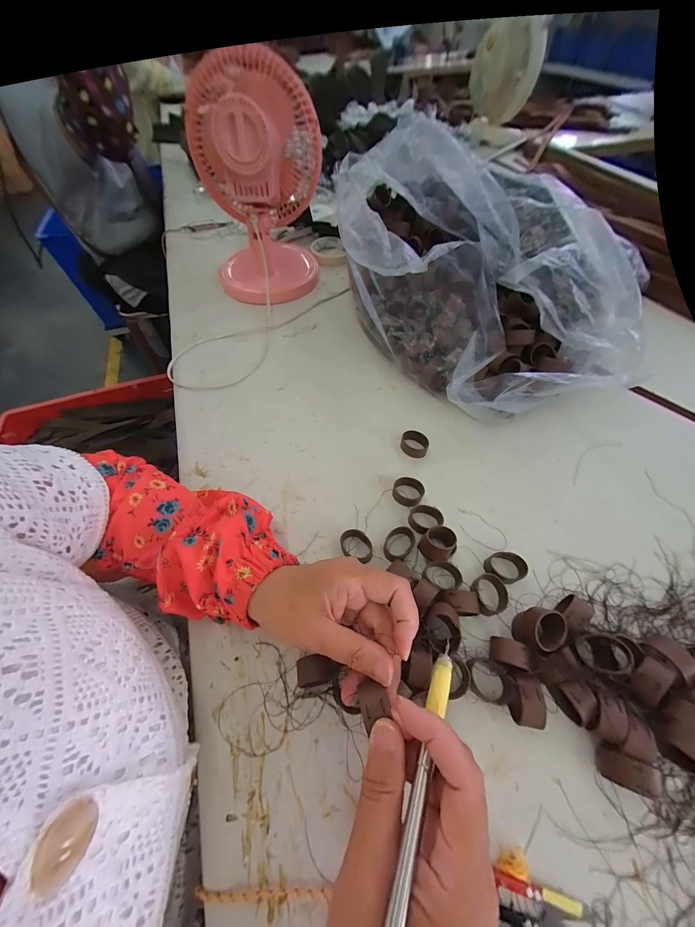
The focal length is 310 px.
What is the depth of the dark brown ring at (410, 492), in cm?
35.4
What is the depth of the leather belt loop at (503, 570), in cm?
30.7
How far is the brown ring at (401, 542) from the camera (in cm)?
32.1
